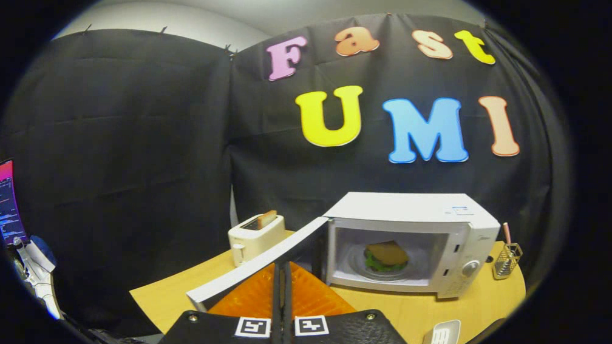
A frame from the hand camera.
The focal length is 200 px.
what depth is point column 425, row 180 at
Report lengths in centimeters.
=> I'd estimate 68.3 centimeters.
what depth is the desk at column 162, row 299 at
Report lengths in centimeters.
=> I'd estimate 31.7 centimeters.
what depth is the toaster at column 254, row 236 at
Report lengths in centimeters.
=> I'd estimate 52.5 centimeters.
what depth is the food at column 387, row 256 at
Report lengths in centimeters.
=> I'd estimate 45.3 centimeters.
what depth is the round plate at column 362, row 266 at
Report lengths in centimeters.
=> I'd estimate 46.6 centimeters.
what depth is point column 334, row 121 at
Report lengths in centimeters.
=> I'd estimate 84.6 centimeters.
